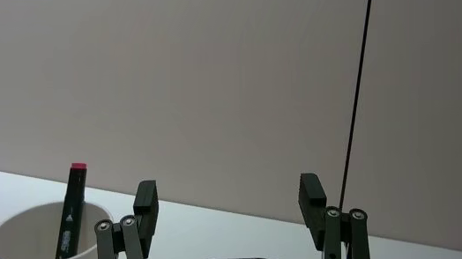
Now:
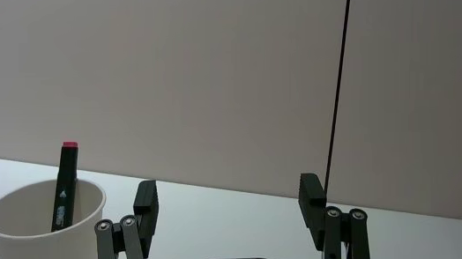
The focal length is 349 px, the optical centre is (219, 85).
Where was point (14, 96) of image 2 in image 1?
[21, 110]
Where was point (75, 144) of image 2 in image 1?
[84, 166]
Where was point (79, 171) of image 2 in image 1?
[85, 191]
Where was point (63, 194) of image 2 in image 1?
[69, 218]
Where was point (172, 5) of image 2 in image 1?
[183, 24]
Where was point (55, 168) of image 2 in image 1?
[59, 185]
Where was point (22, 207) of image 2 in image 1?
[26, 231]
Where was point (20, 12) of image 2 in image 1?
[31, 27]
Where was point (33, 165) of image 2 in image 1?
[37, 180]
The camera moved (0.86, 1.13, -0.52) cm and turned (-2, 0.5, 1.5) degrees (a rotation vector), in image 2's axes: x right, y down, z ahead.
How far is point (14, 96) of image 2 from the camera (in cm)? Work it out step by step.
In image 1: (21, 110)
Lens distortion: small
Without the rotation = (21, 110) rotated by (2, -0.5, -1.5) degrees = (18, 103)
Parallax in y = 103 − 96 = 7 px, too small to triangulate
Depth ≈ 55.4 cm
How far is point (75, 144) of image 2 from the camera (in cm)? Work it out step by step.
In image 1: (84, 166)
Lens distortion: small
Without the rotation = (84, 166) rotated by (2, -0.5, -1.5) degrees = (84, 157)
Parallax in y = 157 − 144 = 13 px
Pixels from centre = 157 − 85 = 72 px
Depth = (focal length × move down − pixels from centre × move ahead) / parallax = (349 × 1.13 − 72 × (-0.52)) / 13 = (394.37 − (-37.44)) / 13 = 431.81 / 13 = 33.2 cm
